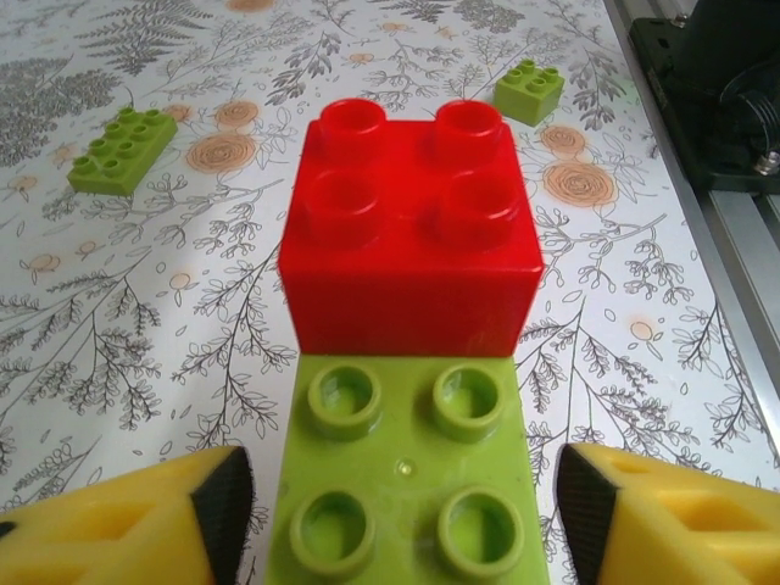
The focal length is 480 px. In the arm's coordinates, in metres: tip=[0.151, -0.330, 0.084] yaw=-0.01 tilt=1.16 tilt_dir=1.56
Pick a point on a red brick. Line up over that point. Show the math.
Red brick: at (407, 233)
Going straight down, the gripper lands at: (403, 467)
Error right in the picture ≈ 0.001 m
Error up in the picture ≈ 0.012 m
Picture right, in the arm's axes = (cos(yaw), sin(yaw)) = (cos(-0.01), sin(-0.01)) = (1.000, -0.010)
Picture up, in the arm's axes = (-sin(yaw), cos(yaw)) = (0.010, 1.000)
Move = error right * picture right + error up * picture up = 0.001 * (1.000, -0.010) + 0.012 * (0.010, 1.000) = (0.001, 0.012) m
Goal = tip + move = (0.151, -0.330) + (0.001, 0.012) = (0.152, -0.318) m
Length of the move = sqrt(0.001^2 + 0.012^2) = 0.012 m
Lined up to begin with (within 0.02 m)? 0.012 < 0.02, so yes
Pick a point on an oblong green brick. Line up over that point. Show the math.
Oblong green brick: at (121, 149)
Going straight down, the gripper lands at: (403, 467)
Error right in the picture ≈ -0.151 m
Error up in the picture ≈ 0.193 m
Picture right, in the arm's axes = (cos(yaw), sin(yaw)) = (cos(-0.01), sin(-0.01)) = (1.000, -0.010)
Picture up, in the arm's axes = (-sin(yaw), cos(yaw)) = (0.010, 1.000)
Move = error right * picture right + error up * picture up = -0.151 * (1.000, -0.010) + 0.193 * (0.010, 1.000) = (-0.149, 0.195) m
Goal = tip + move = (0.151, -0.330) + (-0.149, 0.195) = (0.002, -0.135) m
Length of the move = sqrt((-0.149)^2 + 0.195^2) = 0.245 m
Lined up to begin with (within 0.02 m)? 0.245 >= 0.02, so no
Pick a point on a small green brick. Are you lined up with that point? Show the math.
Small green brick: at (529, 92)
Going straight down, the gripper lands at: (403, 467)
Error right in the picture ≈ 0.080 m
Error up in the picture ≈ 0.240 m
Picture right, in the arm's axes = (cos(yaw), sin(yaw)) = (cos(-0.01), sin(-0.01)) = (1.000, -0.010)
Picture up, in the arm's axes = (-sin(yaw), cos(yaw)) = (0.010, 1.000)
Move = error right * picture right + error up * picture up = 0.080 * (1.000, -0.010) + 0.240 * (0.010, 1.000) = (0.082, 0.239) m
Goal = tip + move = (0.151, -0.330) + (0.082, 0.239) = (0.233, -0.091) m
Length of the move = sqrt(0.082^2 + 0.239^2) = 0.253 m
Lined up (within 0.02 m)? 0.253 >= 0.02, so no
